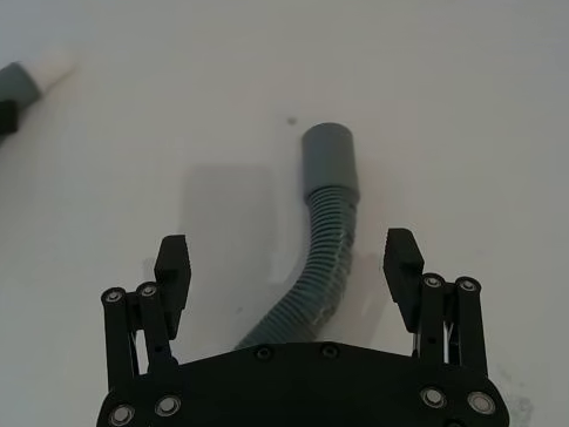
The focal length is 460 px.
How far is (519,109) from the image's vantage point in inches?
10.73

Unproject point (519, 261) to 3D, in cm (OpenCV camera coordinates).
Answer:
(11.5, 2.3, 22.9)

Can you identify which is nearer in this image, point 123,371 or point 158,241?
point 123,371

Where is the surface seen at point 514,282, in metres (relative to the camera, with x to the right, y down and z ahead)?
(0.110, 0.033, 0.224)

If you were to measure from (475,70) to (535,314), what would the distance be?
0.152 meters

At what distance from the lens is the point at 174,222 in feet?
0.810

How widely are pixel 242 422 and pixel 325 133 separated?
6.49 inches

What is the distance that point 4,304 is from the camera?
226 mm

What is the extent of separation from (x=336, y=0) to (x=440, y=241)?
18.2 cm

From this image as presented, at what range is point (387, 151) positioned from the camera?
263 mm

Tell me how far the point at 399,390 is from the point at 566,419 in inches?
4.97

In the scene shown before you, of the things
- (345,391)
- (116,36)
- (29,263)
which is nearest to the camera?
(345,391)

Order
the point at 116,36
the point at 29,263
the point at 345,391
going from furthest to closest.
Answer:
the point at 116,36 > the point at 29,263 > the point at 345,391

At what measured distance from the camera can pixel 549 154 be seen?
259 millimetres

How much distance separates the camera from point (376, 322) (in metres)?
0.218

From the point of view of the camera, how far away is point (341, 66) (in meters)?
0.286

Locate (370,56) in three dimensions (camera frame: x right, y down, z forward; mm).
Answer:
(54, -99, 289)

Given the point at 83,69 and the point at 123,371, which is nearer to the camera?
the point at 123,371

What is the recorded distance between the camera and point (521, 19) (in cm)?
30.2

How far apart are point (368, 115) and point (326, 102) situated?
0.026 metres

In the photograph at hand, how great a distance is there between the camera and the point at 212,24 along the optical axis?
30.2 centimetres

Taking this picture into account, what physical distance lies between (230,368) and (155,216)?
15.0cm
